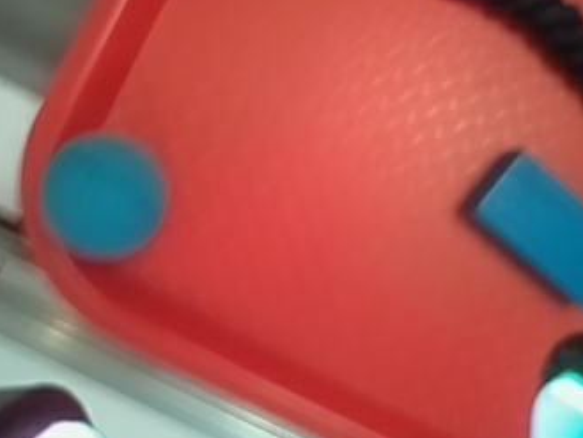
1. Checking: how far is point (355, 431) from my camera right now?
around 8.6 inches
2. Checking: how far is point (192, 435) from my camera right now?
around 9.1 inches
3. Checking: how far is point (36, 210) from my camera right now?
around 8.2 inches
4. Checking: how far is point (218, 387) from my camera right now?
around 8.7 inches
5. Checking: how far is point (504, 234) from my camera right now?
around 8.4 inches
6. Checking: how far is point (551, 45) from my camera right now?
around 8.6 inches
